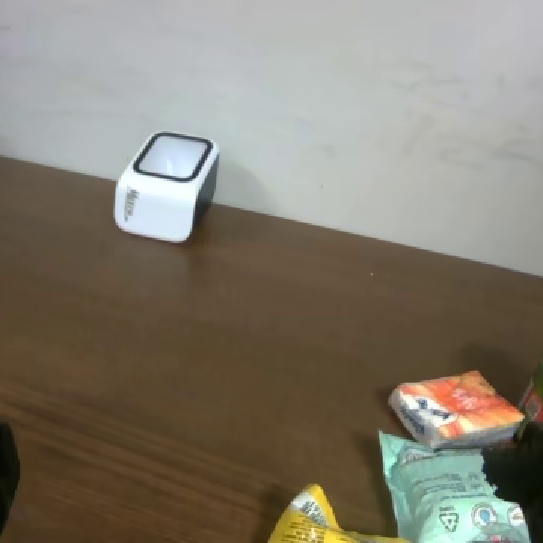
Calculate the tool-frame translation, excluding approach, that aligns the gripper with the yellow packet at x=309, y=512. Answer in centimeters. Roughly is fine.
2cm right; 13cm down
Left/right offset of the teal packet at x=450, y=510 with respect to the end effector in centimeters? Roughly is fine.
10cm right
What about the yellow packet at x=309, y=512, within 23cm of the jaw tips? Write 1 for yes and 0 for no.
1
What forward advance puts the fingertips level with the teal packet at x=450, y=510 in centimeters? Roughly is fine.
10cm
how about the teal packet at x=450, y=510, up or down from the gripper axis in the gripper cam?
down
